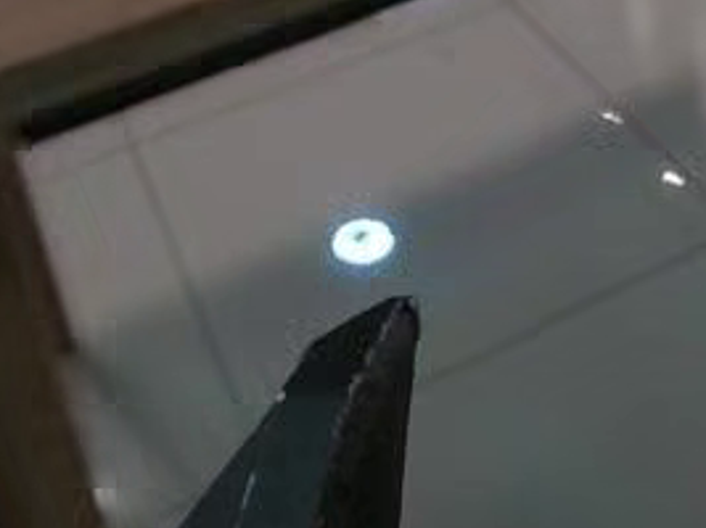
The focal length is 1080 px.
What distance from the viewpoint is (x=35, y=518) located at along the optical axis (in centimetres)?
48.0

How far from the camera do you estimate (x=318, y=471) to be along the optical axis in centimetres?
8.1

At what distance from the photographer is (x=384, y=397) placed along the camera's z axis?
94mm

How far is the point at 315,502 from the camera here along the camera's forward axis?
0.257 feet

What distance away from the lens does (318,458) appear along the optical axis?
0.082m

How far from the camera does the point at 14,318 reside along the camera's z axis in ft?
1.425

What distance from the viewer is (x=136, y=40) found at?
0.254 meters

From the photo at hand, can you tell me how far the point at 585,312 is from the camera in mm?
1028
